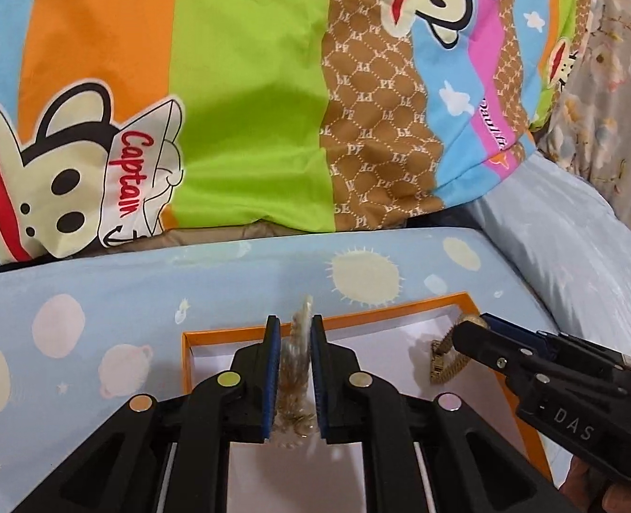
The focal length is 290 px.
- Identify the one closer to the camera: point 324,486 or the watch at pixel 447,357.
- point 324,486
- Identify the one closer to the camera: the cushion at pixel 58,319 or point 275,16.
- the cushion at pixel 58,319
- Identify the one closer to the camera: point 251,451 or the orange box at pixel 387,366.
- point 251,451
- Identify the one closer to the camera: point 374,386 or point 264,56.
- point 374,386
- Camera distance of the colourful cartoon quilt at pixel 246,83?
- 20.4 cm
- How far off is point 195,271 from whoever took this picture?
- 19.8 cm
